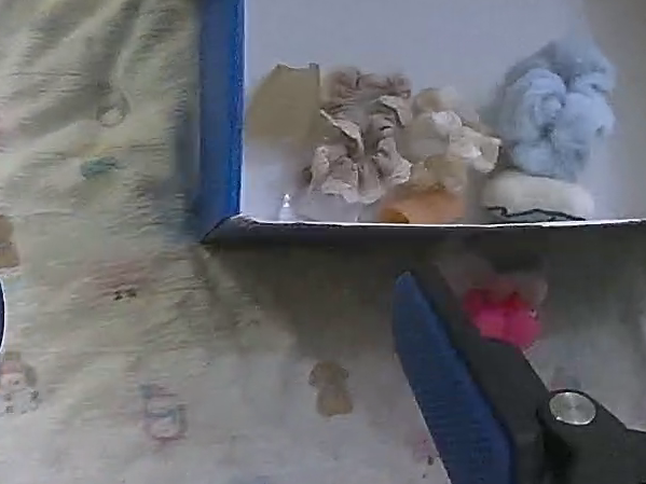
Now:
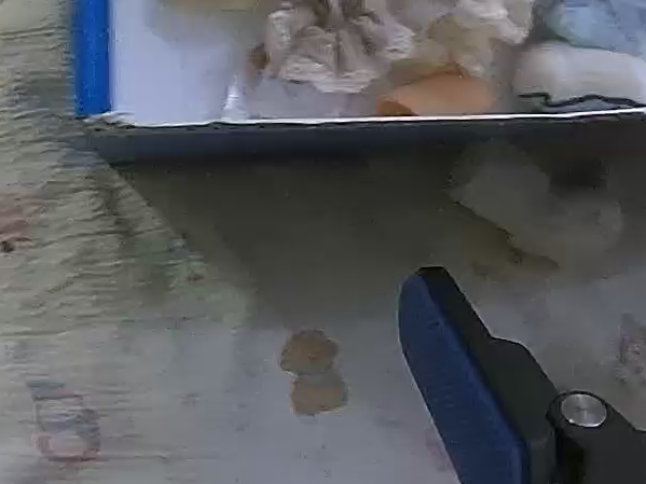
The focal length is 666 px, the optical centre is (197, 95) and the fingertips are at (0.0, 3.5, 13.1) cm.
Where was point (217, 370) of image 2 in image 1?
[268, 382]
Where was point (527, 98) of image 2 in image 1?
[491, 210]
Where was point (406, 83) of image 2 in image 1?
[405, 197]
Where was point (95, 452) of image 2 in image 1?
[183, 433]
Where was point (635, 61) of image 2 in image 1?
[570, 186]
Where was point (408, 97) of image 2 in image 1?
[405, 207]
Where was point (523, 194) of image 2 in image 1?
[479, 277]
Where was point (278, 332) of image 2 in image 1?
[309, 360]
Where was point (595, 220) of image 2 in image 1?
[532, 299]
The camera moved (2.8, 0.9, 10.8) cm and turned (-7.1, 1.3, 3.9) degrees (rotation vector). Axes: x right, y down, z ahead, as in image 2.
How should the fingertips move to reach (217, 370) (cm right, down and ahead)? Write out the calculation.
Match in image 1: (268, 382)
Lens distortion: too large to triangulate
Depth by eye ≈ 19.4 cm
Right of the camera ≈ 0.6 cm
Down from the camera ≈ 8.5 cm
Offset = (right, down, depth) - fingertips = (0.6, 8.5, 19.4) - (0.0, 3.5, 13.1) = (0.6, 5.0, 6.3) cm
Between the fingers? no
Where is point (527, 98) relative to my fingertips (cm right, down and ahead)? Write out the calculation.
Match in image 1: (491, 210)
Lens distortion: too large to triangulate
Depth by eye ≈ 23.3 cm
Right of the camera ≈ 12.7 cm
Down from the camera ≈ 0.1 cm
Offset = (right, down, depth) - fingertips = (12.7, 0.1, 23.3) - (0.0, 3.5, 13.1) = (12.7, -3.4, 10.2) cm
Between the fingers? no
